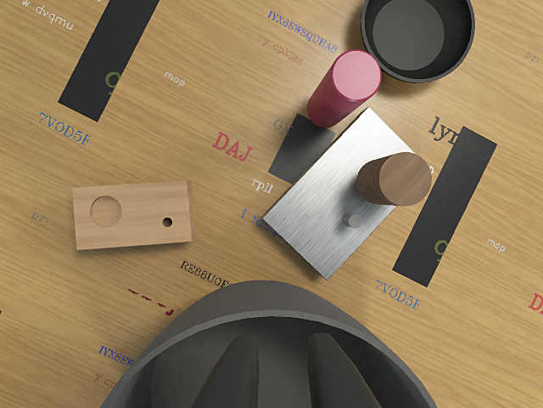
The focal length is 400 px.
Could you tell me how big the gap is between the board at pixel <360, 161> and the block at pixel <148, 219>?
5.0 centimeters
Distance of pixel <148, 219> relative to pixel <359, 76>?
16.6 centimeters
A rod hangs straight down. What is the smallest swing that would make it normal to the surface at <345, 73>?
0°
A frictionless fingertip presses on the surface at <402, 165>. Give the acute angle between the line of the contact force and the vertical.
0°
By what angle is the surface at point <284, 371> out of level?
0°
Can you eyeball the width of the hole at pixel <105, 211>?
2.1 centimeters
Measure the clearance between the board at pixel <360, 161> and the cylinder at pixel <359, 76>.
0.7 centimeters
